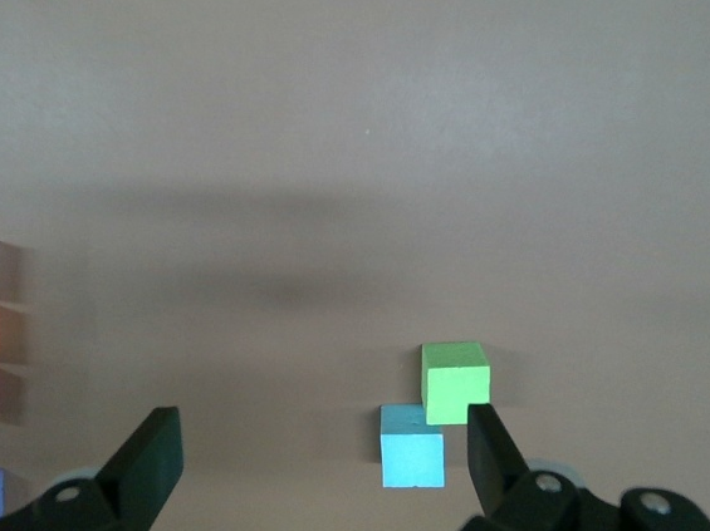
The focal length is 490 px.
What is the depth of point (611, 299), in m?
0.50
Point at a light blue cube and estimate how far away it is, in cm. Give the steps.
Pixel: (411, 445)
Edge pixels: (381, 446), (442, 446)
Span in pixels = 442 - 381 = 61 px
Physical span ≈ 6.1 cm
Depth = focal length * physical span / span in pixels = 490 * 6.1 / 61 = 49.0 cm
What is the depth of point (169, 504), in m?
0.56
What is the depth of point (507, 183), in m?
0.48
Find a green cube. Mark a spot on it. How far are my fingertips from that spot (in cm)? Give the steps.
Where the fingertips would meet: pixel (325, 411), depth ≈ 16.4 cm
Green cube: pixel (456, 369), depth ≈ 46.1 cm
Forward = object depth - fingertip depth = 46.1 - 16.4 = 29.7 cm
Right of the fingertips ≈ 10.5 cm
Down from the fingertips ≈ 6.9 cm
Straight-line distance = sqrt(forward^2 + right^2 + down^2) = sqrt(29.7^2 + 10.5^2 + 6.9^2) = 32.2 cm
